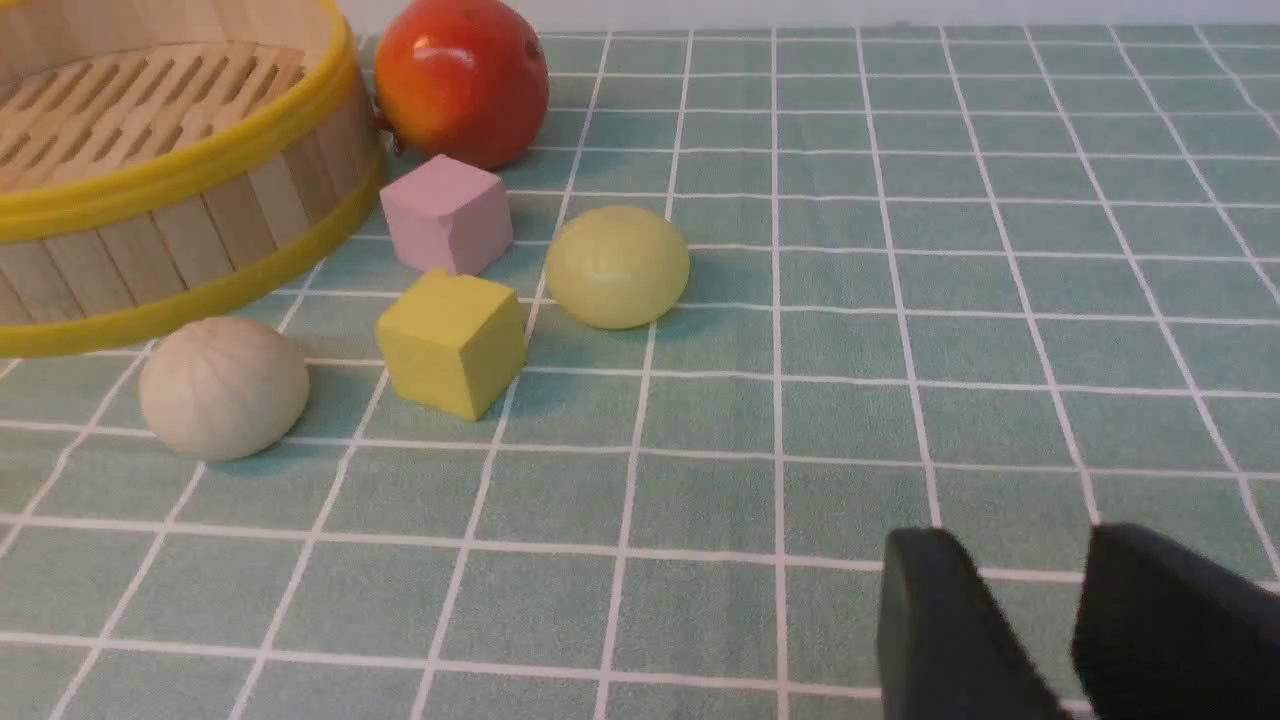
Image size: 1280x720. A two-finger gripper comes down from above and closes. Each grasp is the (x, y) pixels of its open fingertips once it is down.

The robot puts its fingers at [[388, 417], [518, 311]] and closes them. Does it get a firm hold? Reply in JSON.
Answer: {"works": true}

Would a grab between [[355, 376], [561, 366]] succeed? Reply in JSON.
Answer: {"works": true}

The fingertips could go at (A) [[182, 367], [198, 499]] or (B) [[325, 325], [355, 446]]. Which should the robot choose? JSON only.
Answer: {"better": "A", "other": "slips"}

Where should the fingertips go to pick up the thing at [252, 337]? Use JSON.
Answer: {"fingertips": [[132, 455], [329, 360]]}

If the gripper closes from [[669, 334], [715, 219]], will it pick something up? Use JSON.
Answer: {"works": false, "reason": "slips"}

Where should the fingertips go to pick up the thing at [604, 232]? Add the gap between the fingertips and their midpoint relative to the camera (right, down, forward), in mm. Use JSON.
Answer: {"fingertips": [[514, 275], [724, 309]], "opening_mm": 86, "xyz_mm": [-16, -33, 351]}

